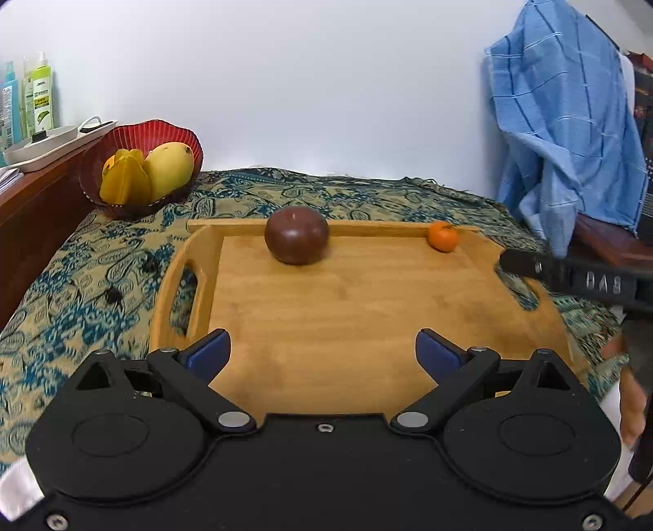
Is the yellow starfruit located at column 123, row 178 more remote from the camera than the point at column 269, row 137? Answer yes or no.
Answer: no
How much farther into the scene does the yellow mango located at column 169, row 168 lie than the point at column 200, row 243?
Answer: 3.9 in
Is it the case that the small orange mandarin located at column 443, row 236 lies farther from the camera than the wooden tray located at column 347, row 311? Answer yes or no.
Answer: yes
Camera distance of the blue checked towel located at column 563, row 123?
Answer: 19.0 in
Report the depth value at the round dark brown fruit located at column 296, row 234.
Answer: 11.3 in
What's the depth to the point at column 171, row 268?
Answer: 9.0 in
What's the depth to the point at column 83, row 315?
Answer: 8.8 in
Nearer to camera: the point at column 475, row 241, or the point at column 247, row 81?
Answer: the point at column 475, row 241
